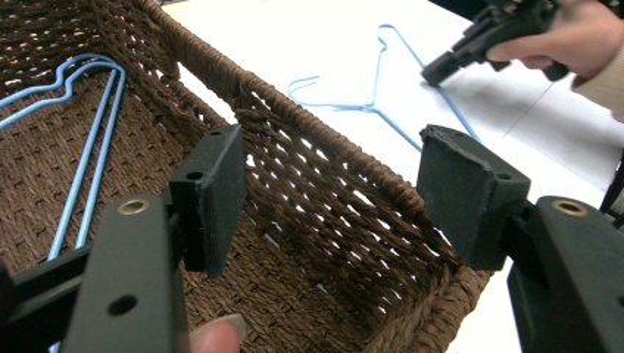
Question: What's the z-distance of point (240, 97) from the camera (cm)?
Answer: Approximately 18.5 cm.

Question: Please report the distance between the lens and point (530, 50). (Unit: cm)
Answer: Approximately 31.6 cm.

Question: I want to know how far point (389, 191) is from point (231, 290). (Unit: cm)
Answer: Approximately 13.0 cm.

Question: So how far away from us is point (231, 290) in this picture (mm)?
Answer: Approximately 207 mm.

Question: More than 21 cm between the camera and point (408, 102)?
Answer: Yes.

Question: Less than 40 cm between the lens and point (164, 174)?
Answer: Yes.

